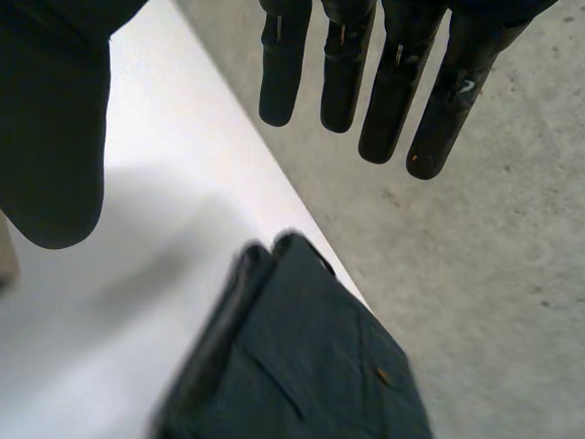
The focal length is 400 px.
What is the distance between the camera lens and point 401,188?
1.773ft

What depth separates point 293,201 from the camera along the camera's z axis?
0.541 meters

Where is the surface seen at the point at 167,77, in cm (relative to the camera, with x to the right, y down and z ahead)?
(-12.6, -14.3, 39.9)

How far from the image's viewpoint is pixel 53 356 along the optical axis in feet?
0.537

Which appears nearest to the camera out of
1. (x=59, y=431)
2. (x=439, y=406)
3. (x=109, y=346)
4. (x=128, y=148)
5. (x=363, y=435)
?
(x=59, y=431)

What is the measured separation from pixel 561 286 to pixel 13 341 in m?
0.593

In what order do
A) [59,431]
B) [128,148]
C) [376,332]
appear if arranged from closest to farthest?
[59,431], [128,148], [376,332]

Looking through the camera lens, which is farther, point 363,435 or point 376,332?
point 376,332

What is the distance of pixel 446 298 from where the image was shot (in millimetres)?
568

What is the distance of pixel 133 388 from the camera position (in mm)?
189

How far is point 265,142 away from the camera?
0.565m

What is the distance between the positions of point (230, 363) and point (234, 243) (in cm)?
16.8

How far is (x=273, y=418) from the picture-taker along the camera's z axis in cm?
18.5

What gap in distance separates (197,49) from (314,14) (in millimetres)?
156

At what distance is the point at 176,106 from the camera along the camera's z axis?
382mm

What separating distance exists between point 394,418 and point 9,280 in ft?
0.761

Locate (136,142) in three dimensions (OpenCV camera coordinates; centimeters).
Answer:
(-11.7, -5.7, 29.5)

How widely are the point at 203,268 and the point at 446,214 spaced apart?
1.206 feet

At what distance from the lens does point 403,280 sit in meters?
0.575

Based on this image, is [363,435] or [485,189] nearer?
[363,435]

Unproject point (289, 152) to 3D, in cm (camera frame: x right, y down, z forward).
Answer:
(-0.4, -9.3, 56.2)

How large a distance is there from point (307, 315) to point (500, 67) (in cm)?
39.4

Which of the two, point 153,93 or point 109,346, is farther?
point 153,93
